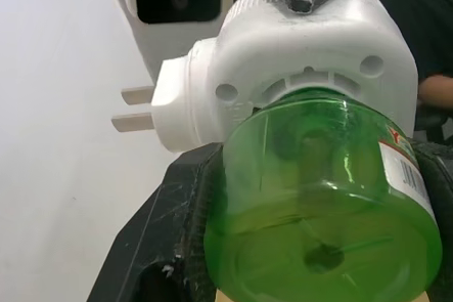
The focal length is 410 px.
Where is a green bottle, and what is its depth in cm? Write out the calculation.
Location: (321, 234)
Opposite edges: (205, 245), (421, 178)
Apparent size = sqrt((421 - 205)^2 + (245 - 178)^2) = 226 px
True size: about 4.2 cm
Distance = focal length * true size / apparent size = 410 * 4.2 / 226 = 7.6 cm
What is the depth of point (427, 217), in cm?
6.9
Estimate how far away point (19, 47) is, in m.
0.331
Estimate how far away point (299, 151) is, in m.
0.075
